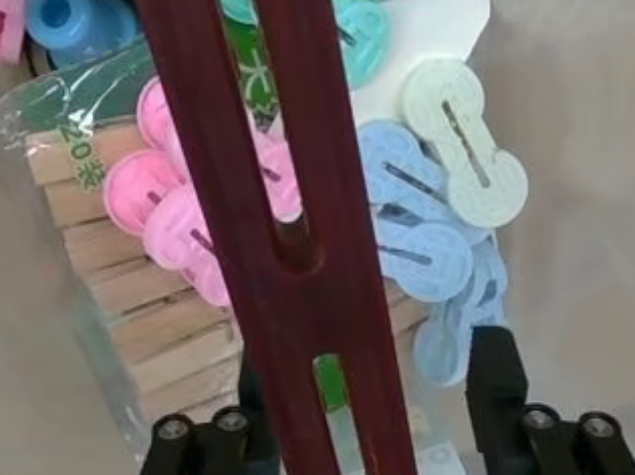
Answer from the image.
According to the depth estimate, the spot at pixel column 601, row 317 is thirty-three centimetres from the camera.
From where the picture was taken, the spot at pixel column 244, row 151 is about ten centimetres away.
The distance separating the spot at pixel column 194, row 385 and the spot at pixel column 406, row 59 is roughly twelve centimetres.
